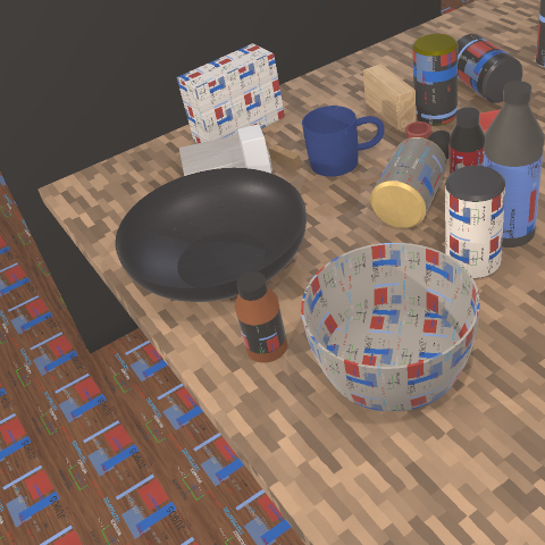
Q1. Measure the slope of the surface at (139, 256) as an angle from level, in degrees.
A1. 41

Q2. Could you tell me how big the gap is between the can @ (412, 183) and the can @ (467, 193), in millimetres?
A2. 49

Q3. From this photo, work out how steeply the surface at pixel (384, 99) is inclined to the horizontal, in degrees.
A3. 90

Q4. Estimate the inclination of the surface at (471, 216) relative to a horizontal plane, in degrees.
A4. 90

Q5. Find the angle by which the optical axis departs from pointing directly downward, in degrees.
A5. 49

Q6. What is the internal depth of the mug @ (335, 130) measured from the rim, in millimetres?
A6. 69

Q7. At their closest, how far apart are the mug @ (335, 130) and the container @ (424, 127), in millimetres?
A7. 42

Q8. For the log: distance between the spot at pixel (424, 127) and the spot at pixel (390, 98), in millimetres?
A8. 68

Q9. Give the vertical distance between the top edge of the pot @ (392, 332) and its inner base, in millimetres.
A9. 78

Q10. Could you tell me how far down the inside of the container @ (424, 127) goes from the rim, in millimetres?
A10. 14

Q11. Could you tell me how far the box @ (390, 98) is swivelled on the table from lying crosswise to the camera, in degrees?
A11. 67

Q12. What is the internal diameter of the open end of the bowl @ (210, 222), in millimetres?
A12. 231

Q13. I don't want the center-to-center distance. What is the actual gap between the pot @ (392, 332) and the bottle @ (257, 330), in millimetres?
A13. 31

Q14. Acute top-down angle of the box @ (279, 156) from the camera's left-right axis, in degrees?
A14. 46

